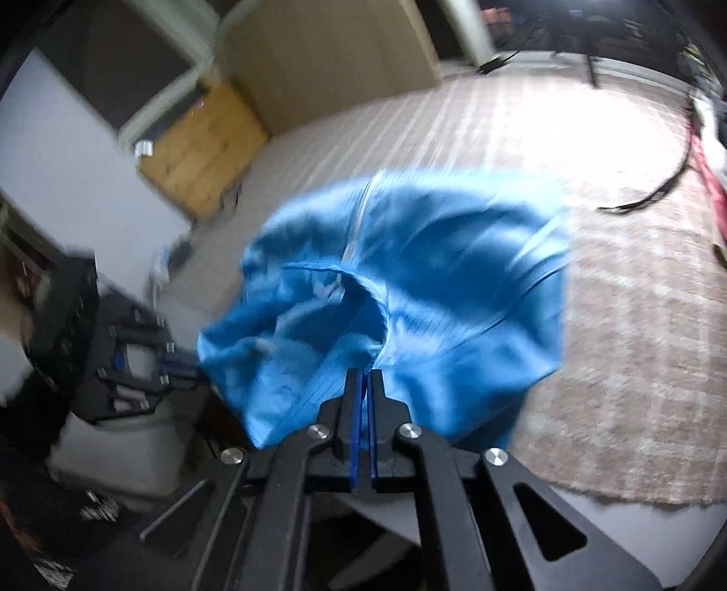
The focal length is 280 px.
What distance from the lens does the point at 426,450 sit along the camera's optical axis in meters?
0.070

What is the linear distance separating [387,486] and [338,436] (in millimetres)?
21

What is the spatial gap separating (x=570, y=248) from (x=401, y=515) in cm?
26.6

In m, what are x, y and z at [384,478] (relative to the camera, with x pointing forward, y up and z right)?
(0.066, -0.047, 0.006)

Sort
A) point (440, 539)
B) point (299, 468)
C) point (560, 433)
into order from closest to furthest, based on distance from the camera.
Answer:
1. point (440, 539)
2. point (299, 468)
3. point (560, 433)

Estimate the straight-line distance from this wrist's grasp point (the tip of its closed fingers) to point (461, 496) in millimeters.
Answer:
81

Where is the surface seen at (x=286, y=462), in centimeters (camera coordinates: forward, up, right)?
(6.5, -4.2, -2.1)

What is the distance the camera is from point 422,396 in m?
0.144

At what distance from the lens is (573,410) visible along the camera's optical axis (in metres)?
0.145

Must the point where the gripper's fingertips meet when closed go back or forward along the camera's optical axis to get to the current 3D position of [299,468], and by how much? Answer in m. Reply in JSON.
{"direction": "back", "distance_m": 0.066}

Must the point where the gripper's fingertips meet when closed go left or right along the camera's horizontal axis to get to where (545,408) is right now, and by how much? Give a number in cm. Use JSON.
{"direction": "right", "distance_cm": 12.8}

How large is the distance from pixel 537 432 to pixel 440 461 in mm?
141

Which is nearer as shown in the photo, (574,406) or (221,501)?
(221,501)

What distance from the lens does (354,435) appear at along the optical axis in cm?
8.0

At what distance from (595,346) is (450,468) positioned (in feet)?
0.581

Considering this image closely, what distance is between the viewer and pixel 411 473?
0.067m

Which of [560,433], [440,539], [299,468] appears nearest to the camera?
[440,539]

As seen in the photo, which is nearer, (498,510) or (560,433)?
(498,510)

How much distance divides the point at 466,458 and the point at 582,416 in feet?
0.470

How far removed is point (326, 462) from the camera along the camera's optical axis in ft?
0.234

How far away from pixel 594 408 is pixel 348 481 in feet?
0.591

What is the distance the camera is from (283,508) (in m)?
0.049

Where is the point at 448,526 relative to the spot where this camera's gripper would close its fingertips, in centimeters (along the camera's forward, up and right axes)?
(-8.6, -1.0, 1.7)

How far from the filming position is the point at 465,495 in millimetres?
52

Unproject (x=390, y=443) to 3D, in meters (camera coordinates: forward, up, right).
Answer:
(0.078, -0.042, 0.008)

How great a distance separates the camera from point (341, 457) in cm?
7.3
